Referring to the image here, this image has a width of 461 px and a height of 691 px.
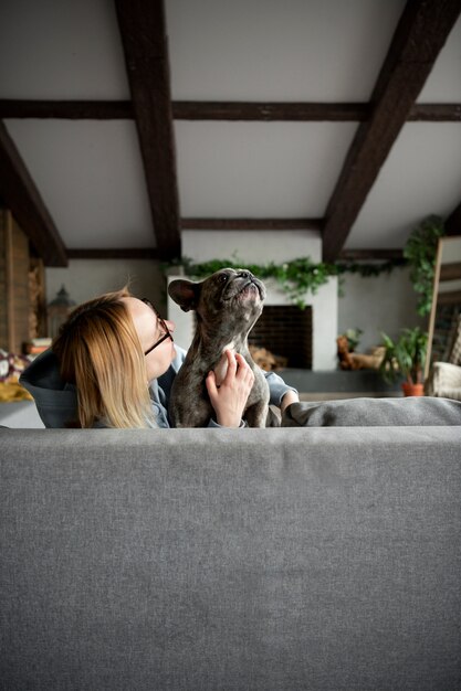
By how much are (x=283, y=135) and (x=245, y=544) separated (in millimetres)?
4902

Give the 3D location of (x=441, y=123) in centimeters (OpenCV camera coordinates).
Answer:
(196, -207, 498)

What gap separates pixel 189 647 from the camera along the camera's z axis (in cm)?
86

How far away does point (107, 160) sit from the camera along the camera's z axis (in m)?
5.41

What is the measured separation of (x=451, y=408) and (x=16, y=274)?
236 inches

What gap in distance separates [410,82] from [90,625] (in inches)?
177

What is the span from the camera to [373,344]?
7.50m

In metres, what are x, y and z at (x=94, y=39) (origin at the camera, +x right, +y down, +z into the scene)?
(-1.04, -2.36, 4.11)

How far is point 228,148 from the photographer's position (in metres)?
5.27

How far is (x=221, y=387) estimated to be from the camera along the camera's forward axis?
3.96ft

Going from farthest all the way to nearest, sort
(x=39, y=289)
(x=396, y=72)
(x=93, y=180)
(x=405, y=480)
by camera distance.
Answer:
(x=39, y=289), (x=93, y=180), (x=396, y=72), (x=405, y=480)

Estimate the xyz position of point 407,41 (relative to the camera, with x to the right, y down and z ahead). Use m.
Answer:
(1.27, -2.19, 3.86)

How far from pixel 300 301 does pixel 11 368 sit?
326 cm

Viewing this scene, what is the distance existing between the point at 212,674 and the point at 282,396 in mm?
778

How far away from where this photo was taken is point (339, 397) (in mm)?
6094

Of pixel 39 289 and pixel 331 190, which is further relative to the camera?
pixel 39 289

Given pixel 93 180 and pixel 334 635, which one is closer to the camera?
pixel 334 635

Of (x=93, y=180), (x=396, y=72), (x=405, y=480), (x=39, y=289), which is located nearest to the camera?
(x=405, y=480)

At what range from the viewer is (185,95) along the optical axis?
4.62 m

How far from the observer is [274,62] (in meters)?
4.34

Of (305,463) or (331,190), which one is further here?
(331,190)

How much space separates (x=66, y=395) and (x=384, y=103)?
4.23 meters

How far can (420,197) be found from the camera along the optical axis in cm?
605
